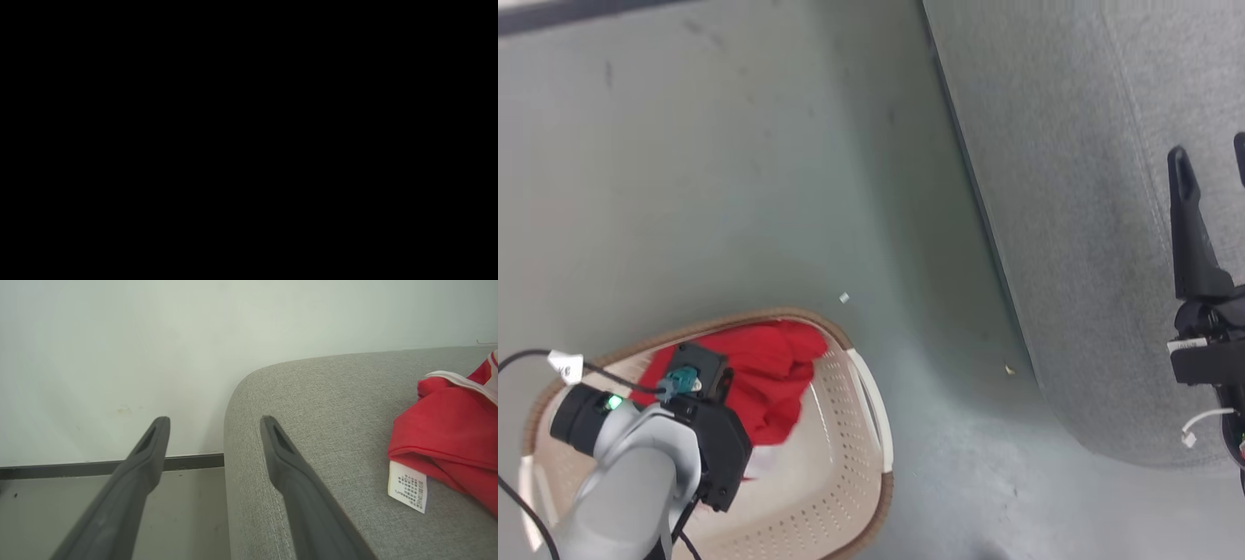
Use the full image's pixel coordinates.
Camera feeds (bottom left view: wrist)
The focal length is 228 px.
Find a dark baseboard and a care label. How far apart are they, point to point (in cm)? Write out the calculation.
Dark baseboard: at (80, 466), depth ≈ 64.0 cm
Care label: at (408, 486), depth ≈ 15.5 cm
Gap in the image plane ≈ 54.9 cm
Depth gap = 64.0 − 15.5 = 48.5 cm
Total distance = √(gap in the image plane² + depth gap²) = √(54.9² + 48.5²) = 73.3 cm
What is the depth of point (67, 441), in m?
0.588
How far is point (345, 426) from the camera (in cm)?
22.2
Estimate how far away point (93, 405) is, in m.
0.517
